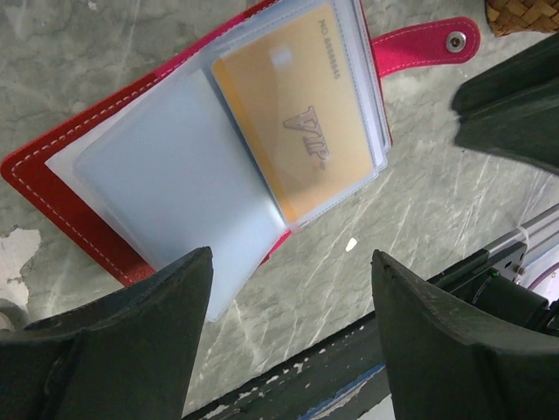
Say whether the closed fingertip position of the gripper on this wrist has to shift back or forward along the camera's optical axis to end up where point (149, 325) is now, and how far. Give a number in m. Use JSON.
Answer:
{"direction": "back", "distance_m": 0.057}

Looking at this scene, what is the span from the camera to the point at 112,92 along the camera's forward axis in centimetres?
13.6

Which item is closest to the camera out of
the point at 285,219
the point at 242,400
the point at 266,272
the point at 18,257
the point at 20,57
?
the point at 20,57

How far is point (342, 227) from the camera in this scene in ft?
0.772

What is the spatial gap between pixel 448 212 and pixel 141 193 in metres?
0.256

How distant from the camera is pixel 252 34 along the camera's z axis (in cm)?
14.0

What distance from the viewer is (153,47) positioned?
138 mm

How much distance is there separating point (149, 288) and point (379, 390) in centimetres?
31.4

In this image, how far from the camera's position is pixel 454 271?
358 millimetres

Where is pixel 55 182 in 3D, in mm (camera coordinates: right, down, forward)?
(-74, -9, 130)

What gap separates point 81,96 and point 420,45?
0.155 meters

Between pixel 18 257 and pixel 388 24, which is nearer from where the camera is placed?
pixel 18 257

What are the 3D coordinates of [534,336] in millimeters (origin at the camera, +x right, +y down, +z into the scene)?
(47, 23, 65)

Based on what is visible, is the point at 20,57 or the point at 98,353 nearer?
the point at 98,353

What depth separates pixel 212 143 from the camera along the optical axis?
0.151 m

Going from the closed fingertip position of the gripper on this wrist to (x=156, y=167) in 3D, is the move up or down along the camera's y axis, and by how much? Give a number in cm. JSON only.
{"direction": "up", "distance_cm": 3.3}

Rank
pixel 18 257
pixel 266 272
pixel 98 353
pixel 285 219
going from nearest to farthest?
1. pixel 98 353
2. pixel 18 257
3. pixel 285 219
4. pixel 266 272

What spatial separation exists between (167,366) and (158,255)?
0.168 feet

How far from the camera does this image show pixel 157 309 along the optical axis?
9.7 centimetres

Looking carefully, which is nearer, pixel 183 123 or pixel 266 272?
pixel 183 123

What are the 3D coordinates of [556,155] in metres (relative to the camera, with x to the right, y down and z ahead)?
(0.100, -0.020, 0.128)

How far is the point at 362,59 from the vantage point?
168mm

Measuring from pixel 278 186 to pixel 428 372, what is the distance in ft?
0.368

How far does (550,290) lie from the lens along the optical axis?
1.961 feet

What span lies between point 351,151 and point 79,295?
0.135m

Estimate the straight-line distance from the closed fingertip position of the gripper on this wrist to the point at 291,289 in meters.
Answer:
0.085

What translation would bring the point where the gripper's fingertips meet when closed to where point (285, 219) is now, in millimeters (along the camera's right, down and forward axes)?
(-2, -14, 38)
